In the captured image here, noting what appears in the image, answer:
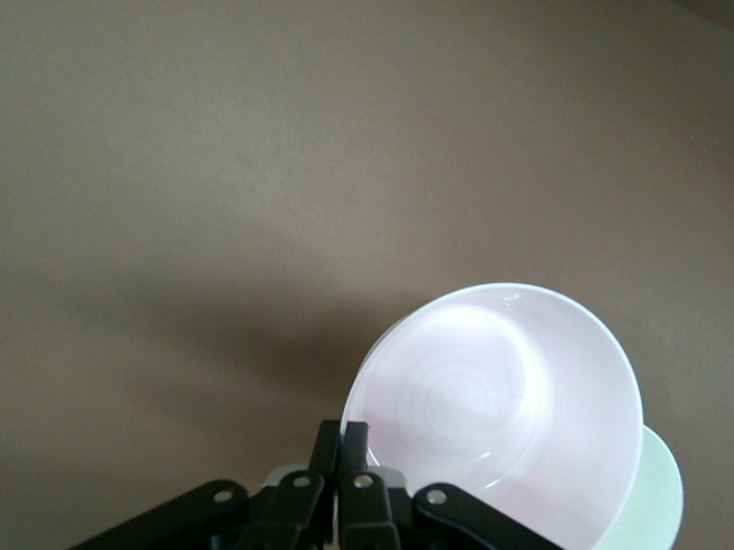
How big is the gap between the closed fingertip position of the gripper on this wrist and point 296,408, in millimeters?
113

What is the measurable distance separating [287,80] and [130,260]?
0.444 feet

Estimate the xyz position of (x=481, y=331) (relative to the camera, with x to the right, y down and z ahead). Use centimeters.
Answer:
(4.9, 2.3, 19.6)

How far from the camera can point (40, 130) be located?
23.5cm

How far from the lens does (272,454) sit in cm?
27.0

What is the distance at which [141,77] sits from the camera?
241 mm

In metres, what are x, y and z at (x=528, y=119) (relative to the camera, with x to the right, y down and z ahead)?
(0.099, -0.101, 0.279)

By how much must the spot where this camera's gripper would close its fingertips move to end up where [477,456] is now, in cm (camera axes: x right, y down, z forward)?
(5.9, 1.8, 3.7)

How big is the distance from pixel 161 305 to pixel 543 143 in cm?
25.2

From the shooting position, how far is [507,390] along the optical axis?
202mm

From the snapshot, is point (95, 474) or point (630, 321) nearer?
point (95, 474)

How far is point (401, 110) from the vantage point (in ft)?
0.87

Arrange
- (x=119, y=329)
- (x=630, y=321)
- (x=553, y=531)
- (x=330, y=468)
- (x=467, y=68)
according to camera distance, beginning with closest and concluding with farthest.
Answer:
(x=330, y=468)
(x=553, y=531)
(x=119, y=329)
(x=467, y=68)
(x=630, y=321)

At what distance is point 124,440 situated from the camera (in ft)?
0.84

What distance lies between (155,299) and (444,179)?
18.4 cm

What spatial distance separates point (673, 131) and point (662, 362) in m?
0.16

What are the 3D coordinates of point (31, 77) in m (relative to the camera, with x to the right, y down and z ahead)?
(-0.178, -0.107, 0.232)

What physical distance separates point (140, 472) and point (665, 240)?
0.37 m

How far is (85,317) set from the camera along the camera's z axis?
24.6 cm

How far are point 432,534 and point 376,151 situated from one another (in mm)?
212

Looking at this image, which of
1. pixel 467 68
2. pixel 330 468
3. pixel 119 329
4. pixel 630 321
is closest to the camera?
pixel 330 468

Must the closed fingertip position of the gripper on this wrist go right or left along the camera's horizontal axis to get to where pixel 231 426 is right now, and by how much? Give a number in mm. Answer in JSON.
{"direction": "left", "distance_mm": 73}

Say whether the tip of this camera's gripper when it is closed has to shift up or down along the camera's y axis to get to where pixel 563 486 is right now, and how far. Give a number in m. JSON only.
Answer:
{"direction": "down", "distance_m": 0.022}

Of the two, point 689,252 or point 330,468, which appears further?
point 689,252

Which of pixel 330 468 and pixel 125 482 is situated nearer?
pixel 330 468

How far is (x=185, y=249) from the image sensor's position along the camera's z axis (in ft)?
0.83

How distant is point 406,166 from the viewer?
0.27m
